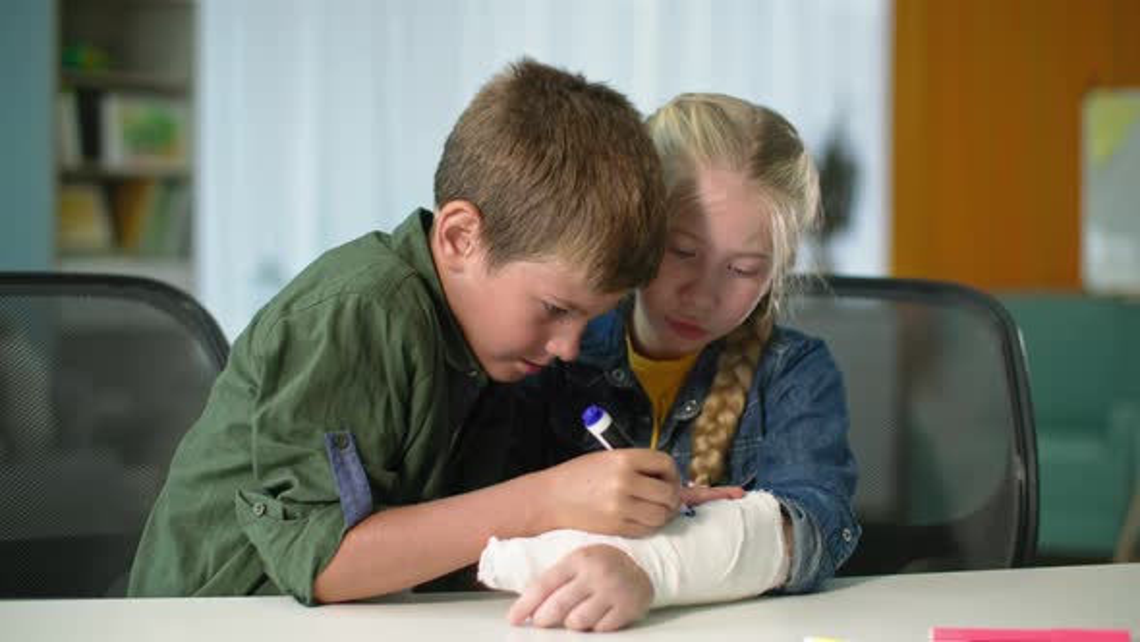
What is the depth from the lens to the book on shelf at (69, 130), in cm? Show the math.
Opposite edges: (67, 91), (69, 169)
True size parallel to the image plane ≈ 17.1 cm
Size in pixels = sqrt((69 - 67)^2 + (169 - 91)^2) = 78 px
Focal length ≈ 2210 px
Distance from the camera = focal length * true size / size in pixels = 2210 * 17.1 / 78 = 484.5 cm
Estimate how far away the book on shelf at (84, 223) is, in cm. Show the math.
Opposite edges: (82, 183), (82, 254)
True size parallel to the image plane ≈ 16.0 cm
Size in pixels = 254 - 183 = 71 px
Distance from the camera = focal length * true size / size in pixels = 2210 * 16.0 / 71 = 498.0 cm
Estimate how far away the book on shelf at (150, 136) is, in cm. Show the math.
Opposite edges: (101, 131), (189, 131)
True size parallel to the image plane ≈ 20.2 cm
Size in pixels = 189 - 101 = 88 px
Distance from the camera = focal length * true size / size in pixels = 2210 * 20.2 / 88 = 507.3 cm
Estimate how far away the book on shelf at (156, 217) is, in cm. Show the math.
Opposite edges: (112, 216), (191, 216)
True size parallel to the image plane ≈ 18.7 cm
Size in pixels = 191 - 112 = 79 px
Distance from the camera = focal length * true size / size in pixels = 2210 * 18.7 / 79 = 523.1 cm
